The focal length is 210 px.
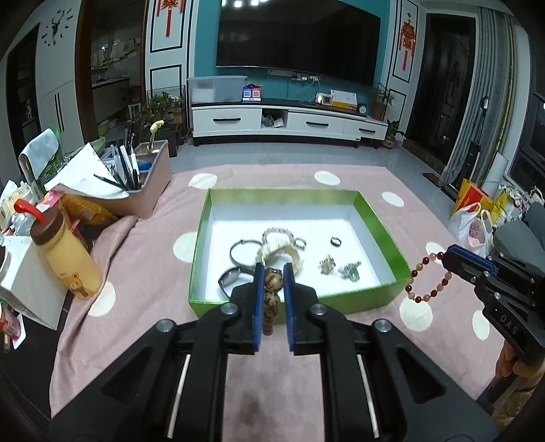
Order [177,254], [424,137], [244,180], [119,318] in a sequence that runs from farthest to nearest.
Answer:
[424,137], [244,180], [177,254], [119,318]

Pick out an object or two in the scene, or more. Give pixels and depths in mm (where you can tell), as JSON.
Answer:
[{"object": "yellow bear bottle", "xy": [68, 258]}, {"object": "TV cabinet", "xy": [286, 122], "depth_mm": 1768}, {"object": "open green box", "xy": [382, 221]}, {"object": "brown wooden bead bracelet", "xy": [273, 289]}, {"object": "white carton", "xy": [27, 289]}]

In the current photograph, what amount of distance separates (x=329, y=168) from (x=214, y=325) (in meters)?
0.58

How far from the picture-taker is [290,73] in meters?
1.72

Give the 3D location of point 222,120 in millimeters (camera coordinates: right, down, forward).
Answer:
(-428, -808, 1621)

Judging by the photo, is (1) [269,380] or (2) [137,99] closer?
(1) [269,380]

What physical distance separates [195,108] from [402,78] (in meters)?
2.43

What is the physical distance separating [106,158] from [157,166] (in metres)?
0.15

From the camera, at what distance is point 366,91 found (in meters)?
1.92

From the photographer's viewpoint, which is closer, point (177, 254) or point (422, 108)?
point (177, 254)

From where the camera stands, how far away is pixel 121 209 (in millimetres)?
336

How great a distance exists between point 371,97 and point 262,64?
1323 millimetres

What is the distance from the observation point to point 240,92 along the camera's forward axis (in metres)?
1.53

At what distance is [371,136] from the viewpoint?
2.01 meters

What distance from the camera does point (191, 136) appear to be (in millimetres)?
1732

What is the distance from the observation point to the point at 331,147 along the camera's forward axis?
6.510ft

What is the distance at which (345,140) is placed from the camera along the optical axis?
202.6 centimetres

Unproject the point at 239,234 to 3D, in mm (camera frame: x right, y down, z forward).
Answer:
(-57, 33, 359)
